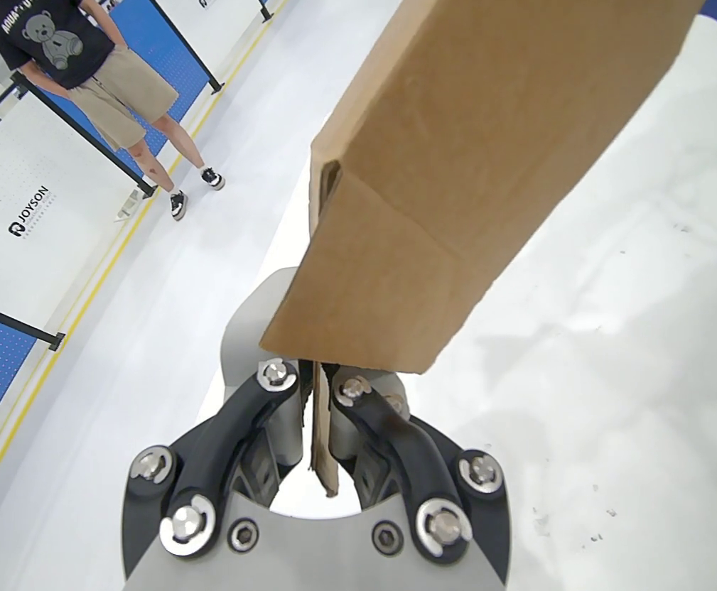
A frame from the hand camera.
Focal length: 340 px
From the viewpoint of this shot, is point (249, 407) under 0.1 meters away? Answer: yes
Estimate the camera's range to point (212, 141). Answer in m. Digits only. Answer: 2.69
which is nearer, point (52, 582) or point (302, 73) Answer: point (52, 582)
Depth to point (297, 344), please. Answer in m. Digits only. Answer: 0.08
